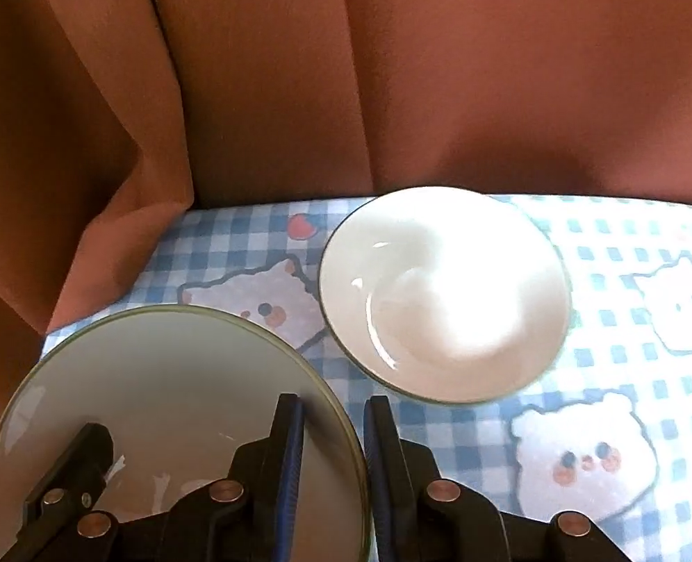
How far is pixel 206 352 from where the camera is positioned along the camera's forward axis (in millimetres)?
126

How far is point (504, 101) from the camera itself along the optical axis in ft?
0.85

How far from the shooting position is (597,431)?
0.22 metres

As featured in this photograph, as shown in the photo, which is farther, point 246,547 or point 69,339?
point 69,339

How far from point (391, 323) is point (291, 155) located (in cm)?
13.7

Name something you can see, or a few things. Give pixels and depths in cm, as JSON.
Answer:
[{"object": "bowl", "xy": [445, 294], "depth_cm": 24.5}, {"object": "curtain", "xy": [404, 34], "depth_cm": 21.5}]

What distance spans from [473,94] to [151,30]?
7.76 inches

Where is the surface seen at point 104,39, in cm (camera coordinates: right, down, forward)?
(-11.4, -11.8, 15.7)

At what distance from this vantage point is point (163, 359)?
0.416 ft

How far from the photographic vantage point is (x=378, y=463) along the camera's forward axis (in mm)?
87

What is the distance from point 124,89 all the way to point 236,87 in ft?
0.22

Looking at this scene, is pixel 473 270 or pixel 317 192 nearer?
pixel 473 270

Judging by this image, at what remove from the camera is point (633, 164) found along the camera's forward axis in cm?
29.8

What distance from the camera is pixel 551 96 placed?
25.0 centimetres

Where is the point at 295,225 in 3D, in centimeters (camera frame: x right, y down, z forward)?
(-3.8, -4.2, 31.9)

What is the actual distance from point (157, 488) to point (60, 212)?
0.30 m

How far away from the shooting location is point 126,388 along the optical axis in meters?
0.13

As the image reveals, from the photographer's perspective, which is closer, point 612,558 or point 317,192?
point 612,558
